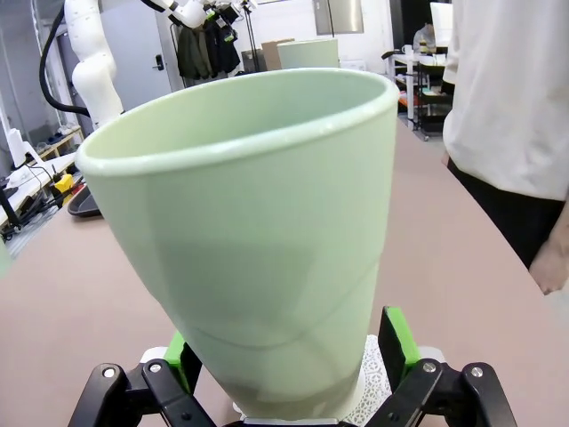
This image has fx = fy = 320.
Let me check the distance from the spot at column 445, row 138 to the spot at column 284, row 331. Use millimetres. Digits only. 616
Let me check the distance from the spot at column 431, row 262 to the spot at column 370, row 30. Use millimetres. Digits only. 4339
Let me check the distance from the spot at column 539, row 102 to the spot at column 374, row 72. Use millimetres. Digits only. 4131
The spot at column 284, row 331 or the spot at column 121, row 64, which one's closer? spot at column 284, row 331
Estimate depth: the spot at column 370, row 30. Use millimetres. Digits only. 3618
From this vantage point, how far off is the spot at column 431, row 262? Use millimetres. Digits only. 237
